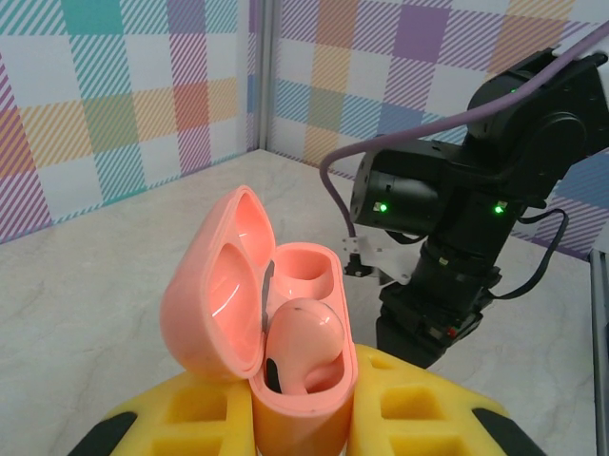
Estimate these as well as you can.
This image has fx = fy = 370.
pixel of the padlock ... Padlock not found.
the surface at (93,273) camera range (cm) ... 47.8
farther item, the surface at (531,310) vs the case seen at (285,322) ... surface at (531,310)
